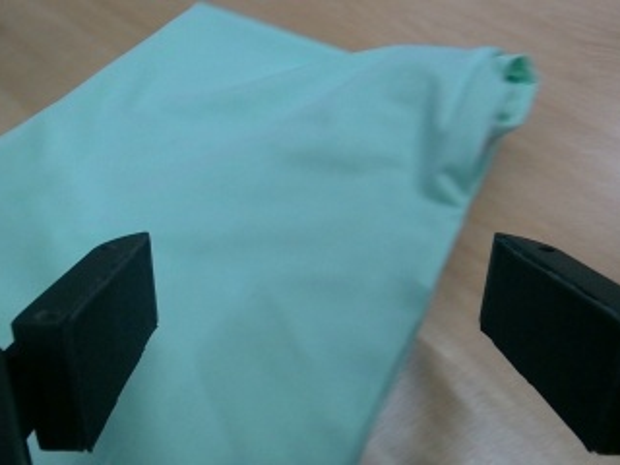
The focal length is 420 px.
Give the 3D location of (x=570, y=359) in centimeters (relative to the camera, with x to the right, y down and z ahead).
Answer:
(4.4, 2.1, 7.3)

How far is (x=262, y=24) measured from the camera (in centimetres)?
22.1

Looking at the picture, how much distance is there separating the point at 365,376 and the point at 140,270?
0.070 meters

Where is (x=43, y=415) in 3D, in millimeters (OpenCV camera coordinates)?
(-41, 28, 61)

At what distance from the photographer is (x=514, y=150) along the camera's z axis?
0.173 m

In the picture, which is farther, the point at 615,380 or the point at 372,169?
the point at 372,169

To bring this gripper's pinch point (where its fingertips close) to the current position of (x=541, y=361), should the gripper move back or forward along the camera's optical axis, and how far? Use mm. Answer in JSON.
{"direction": "back", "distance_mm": 33}

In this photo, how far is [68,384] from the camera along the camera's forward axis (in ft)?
0.197

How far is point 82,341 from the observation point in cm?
6.1

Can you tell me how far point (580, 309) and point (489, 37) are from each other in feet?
0.620

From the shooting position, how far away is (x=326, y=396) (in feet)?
0.382

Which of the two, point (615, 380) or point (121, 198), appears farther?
point (121, 198)

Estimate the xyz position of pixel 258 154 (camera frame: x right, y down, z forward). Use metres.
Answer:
(-0.021, -0.032, 0.168)

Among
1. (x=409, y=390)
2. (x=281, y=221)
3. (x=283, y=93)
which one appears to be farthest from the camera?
(x=283, y=93)

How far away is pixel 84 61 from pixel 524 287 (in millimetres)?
220

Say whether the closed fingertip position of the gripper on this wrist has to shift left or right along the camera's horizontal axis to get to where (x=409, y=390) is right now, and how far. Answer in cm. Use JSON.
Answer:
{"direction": "right", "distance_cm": 2.7}

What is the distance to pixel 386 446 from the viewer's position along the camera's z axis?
0.368 ft

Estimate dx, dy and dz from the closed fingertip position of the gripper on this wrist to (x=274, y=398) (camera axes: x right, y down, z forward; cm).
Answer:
(-1.1, 4.0, 0.4)

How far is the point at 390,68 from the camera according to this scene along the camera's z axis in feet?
0.544

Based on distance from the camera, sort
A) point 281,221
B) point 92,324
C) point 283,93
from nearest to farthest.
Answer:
point 92,324 → point 281,221 → point 283,93

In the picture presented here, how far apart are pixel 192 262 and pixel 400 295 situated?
0.069 metres

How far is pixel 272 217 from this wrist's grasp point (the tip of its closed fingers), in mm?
43

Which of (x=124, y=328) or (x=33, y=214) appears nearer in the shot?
(x=124, y=328)

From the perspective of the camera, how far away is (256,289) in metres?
0.135

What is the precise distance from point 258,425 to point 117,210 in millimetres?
93

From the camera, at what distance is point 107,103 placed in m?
0.186

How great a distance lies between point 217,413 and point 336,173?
9.4cm
